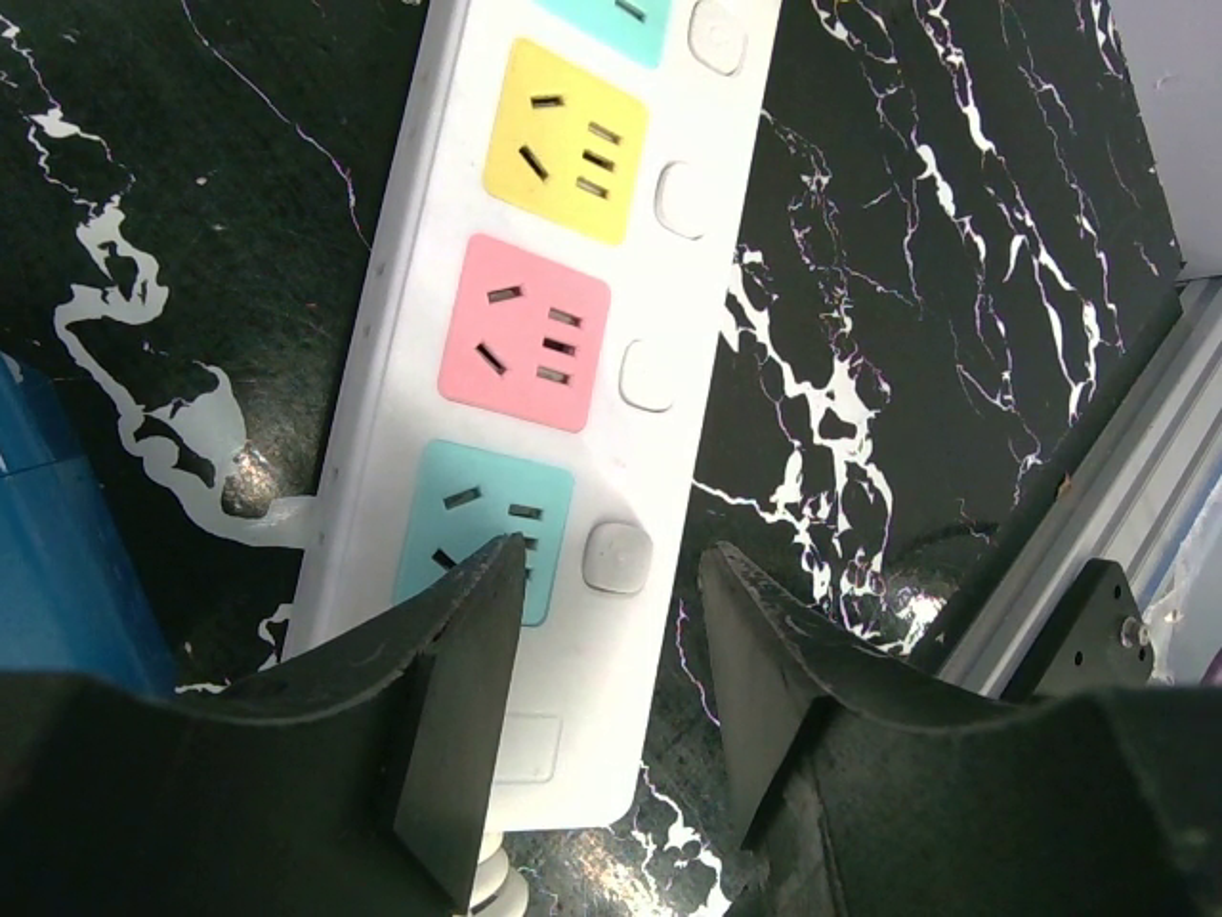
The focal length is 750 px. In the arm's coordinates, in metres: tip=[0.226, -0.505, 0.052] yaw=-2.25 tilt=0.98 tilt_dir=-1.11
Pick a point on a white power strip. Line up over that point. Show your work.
White power strip: pixel (516, 182)
Going straight down, the gripper lands at: (573, 554)
Offset right in the picture: about -0.014 m
Offset up in the picture: about 0.076 m
Picture right, in the arm's axes = (cos(yaw), sin(yaw)) = (cos(-2.25), sin(-2.25)) = (-0.628, -0.778)
Picture up, in the arm's axes = (-sin(yaw), cos(yaw)) = (0.778, -0.628)
Move = offset right * picture right + offset up * picture up = -0.014 * (-0.628, -0.778) + 0.076 * (0.778, -0.628) = (0.068, -0.037) m
New position = tip + move = (0.226, -0.505) + (0.068, -0.037) = (0.294, -0.542) m
Length of the move = sqrt(0.068^2 + (-0.037)^2) = 0.077 m
Lined up before the move (within 0.02 m)? 0.077 >= 0.02, so no
